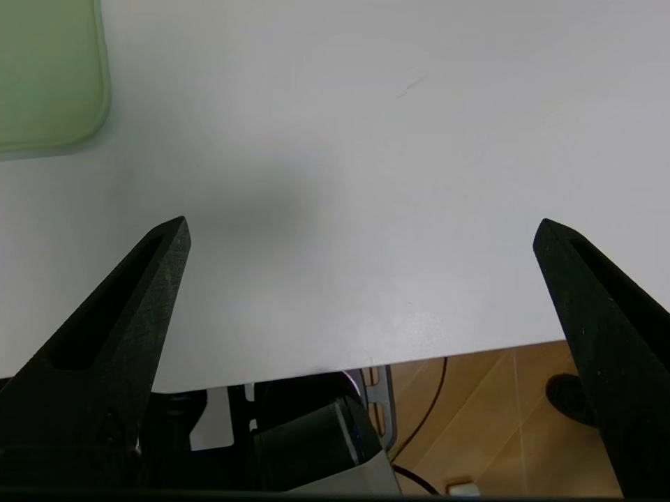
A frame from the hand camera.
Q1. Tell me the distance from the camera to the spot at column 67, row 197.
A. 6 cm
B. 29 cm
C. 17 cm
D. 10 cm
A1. B

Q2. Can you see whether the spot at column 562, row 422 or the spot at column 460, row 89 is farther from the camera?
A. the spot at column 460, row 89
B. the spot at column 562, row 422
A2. B

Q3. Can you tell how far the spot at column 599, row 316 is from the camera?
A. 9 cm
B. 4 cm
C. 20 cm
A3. A

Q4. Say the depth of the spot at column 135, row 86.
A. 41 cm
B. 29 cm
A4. B

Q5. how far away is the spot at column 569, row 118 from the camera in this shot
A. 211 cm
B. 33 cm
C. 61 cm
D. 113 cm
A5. B

